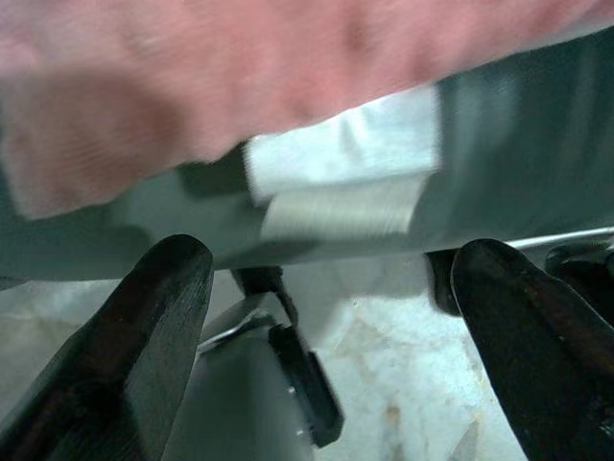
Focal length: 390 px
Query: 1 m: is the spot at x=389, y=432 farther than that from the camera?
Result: no
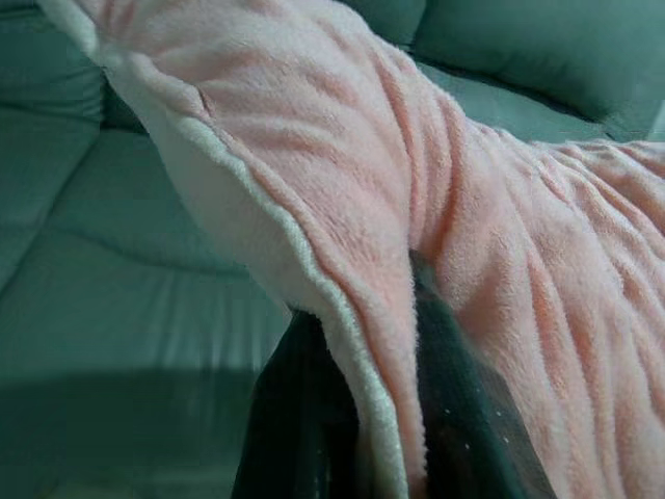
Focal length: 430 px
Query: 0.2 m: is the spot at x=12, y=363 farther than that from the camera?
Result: yes
